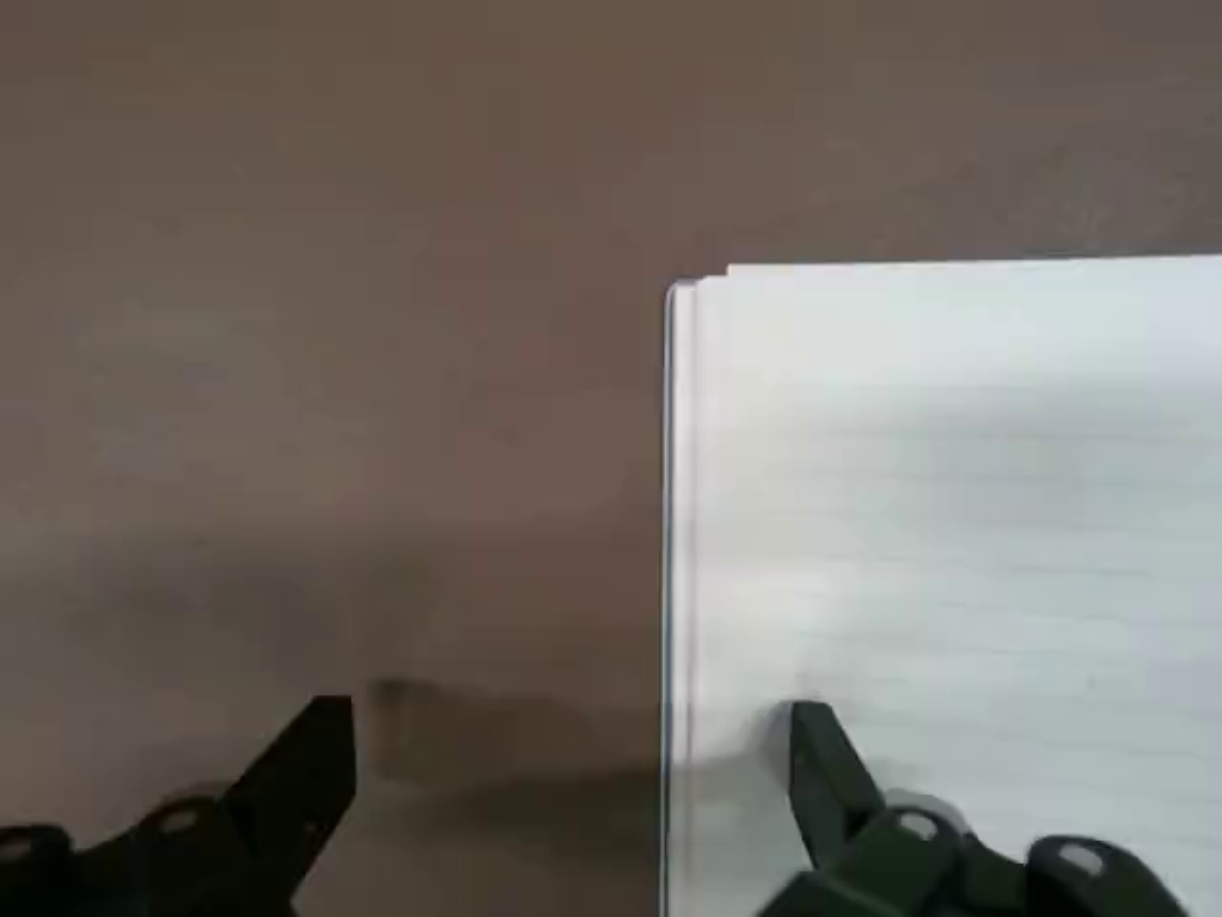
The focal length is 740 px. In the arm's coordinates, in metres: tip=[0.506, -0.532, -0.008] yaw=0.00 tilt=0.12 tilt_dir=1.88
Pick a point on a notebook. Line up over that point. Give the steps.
Notebook: pixel (944, 472)
Spot straight below the gripper: (575, 709)
Gap right in the image ≈ 0.071 m
Gap up in the image ≈ 0.050 m
Image right, in the arm's axes = (cos(yaw), sin(yaw)) = (cos(0.00), sin(0.00)) = (1.000, 0.000)
Image up, in the arm's axes = (-sin(yaw), cos(yaw)) = (0.000, 1.000)
Move = gap right × image right + gap up × image up = 0.071 × (1.000, 0.000) + 0.050 × (0.000, 1.000) = (0.071, 0.050) m
New position = tip + move = (0.506, -0.532) + (0.071, 0.050) = (0.577, -0.482) m
Distance to move = √(0.071² + 0.050²) = 0.087 m
Already lined up (within 0.02 m)? 0.087 ≥ 0.02, so no
